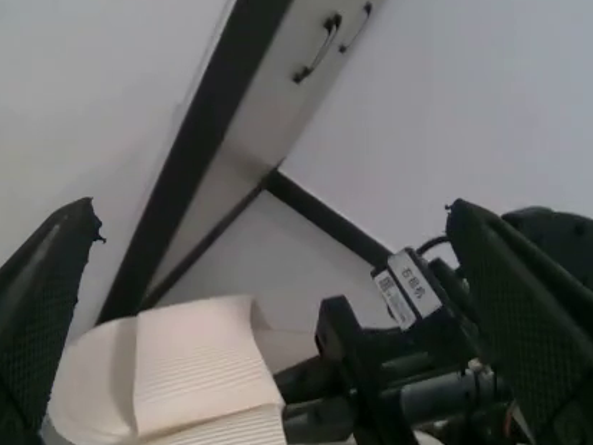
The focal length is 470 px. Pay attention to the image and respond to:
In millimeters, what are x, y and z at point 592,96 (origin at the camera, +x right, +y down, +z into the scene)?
(553, -237, 963)

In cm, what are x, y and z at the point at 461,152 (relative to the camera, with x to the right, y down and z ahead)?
(35.5, -15.2, 108.1)

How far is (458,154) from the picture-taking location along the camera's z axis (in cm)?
108.5

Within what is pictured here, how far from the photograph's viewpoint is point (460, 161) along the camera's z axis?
1.091 m

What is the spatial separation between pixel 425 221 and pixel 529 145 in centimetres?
27.1

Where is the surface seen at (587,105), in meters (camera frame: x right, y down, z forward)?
(0.552, -0.224, 0.973)

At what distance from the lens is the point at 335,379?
26.4cm

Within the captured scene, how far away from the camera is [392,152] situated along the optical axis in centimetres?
110.0

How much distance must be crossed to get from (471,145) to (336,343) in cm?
91.2

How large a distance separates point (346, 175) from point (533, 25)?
45.8 cm

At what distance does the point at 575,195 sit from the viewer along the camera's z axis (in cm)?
107.0

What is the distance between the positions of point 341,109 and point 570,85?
17.01 inches

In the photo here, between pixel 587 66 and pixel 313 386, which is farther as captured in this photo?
pixel 587 66

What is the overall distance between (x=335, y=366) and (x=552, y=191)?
98.4cm

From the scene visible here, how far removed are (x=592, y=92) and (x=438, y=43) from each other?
29.7cm

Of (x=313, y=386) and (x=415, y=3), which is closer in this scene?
(x=313, y=386)

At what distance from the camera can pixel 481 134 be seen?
1052 mm

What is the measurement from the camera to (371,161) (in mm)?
1115

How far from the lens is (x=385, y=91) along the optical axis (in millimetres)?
1028

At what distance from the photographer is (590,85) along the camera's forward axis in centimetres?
95.4
